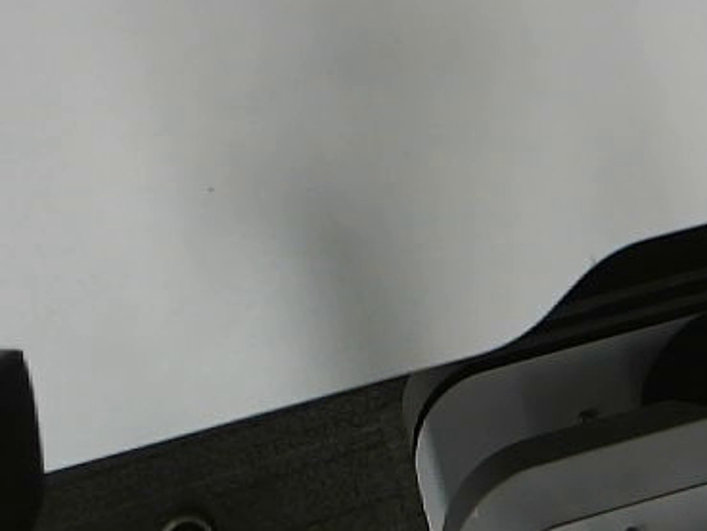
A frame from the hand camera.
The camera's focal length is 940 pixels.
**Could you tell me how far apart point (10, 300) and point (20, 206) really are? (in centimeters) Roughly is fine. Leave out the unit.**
3

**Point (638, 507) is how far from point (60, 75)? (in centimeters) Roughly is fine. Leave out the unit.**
38

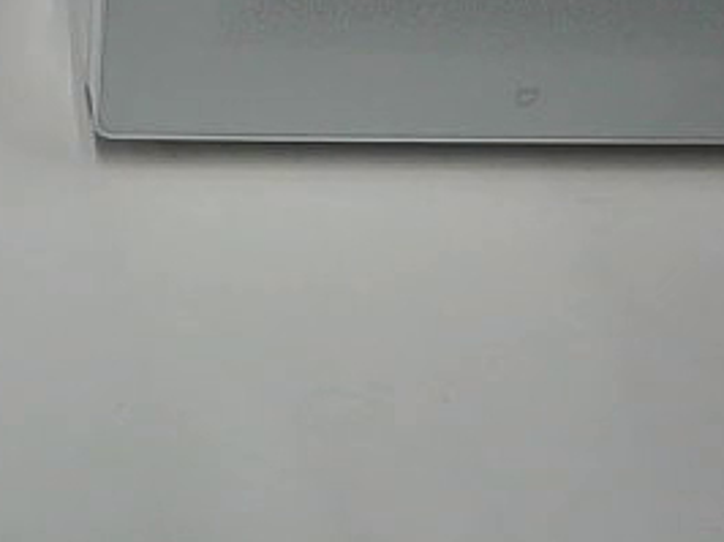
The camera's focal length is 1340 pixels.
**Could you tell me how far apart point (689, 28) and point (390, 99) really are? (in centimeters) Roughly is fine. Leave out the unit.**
11

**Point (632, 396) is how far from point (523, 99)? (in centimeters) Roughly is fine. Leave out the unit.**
13

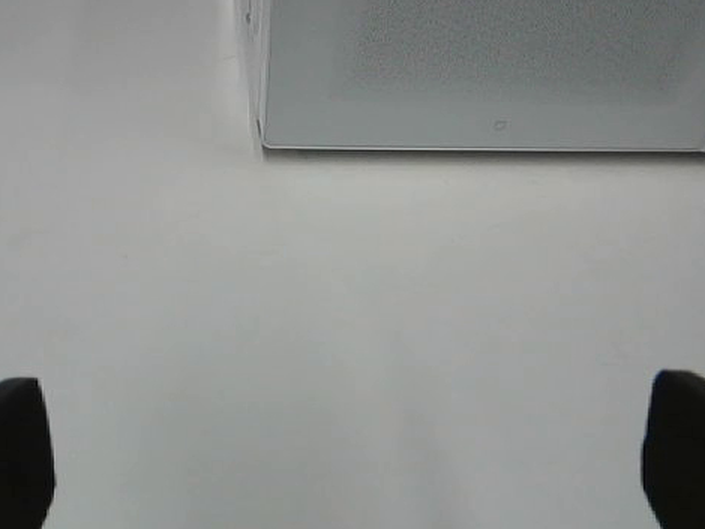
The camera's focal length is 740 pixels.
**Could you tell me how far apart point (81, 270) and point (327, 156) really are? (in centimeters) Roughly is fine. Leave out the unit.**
20

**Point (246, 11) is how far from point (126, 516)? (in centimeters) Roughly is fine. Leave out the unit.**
44

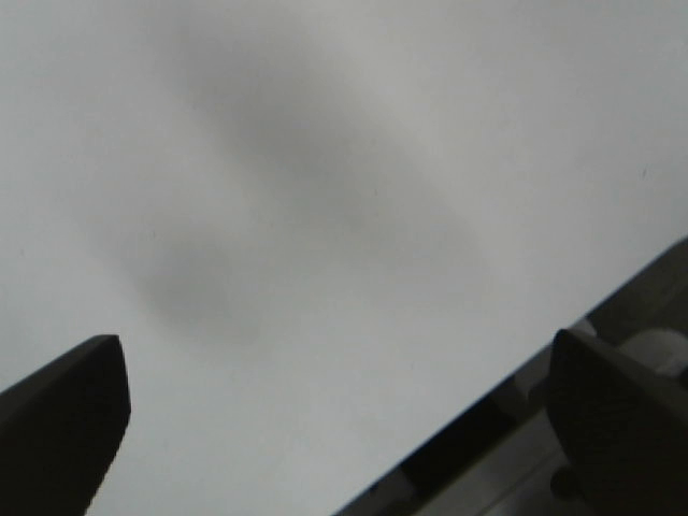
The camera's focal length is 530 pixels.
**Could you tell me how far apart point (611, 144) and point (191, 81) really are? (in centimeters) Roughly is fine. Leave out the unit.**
21

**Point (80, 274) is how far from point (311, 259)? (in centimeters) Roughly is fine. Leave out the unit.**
10

